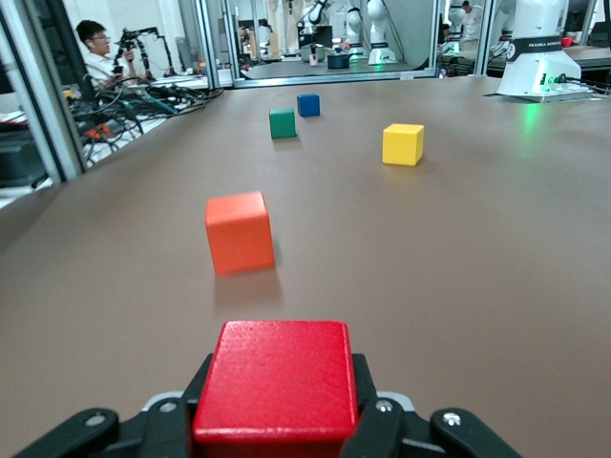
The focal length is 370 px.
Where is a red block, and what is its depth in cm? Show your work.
Position in the image: (279, 395)
Opposite edges: (203, 389), (355, 389)
Apparent span = 355 − 203 = 152 px
Real span ≈ 4.8 cm
Depth = focal length × real span ÷ apparent span = 370 × 4.8 ÷ 152 = 11.7 cm
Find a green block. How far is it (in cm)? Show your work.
Position in the image: (281, 116)
Opposite edges: (281, 109), (283, 137)
Apparent span = √((283 − 281)² + (137 − 109)²) = 28 px
Real span ≈ 5.3 cm
Depth = focal length × real span ÷ apparent span = 370 × 5.3 ÷ 28 = 70.0 cm
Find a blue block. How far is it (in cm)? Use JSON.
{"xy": [308, 102], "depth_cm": 94.0}
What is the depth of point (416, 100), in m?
1.11
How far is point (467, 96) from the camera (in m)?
1.11
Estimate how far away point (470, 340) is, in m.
0.22
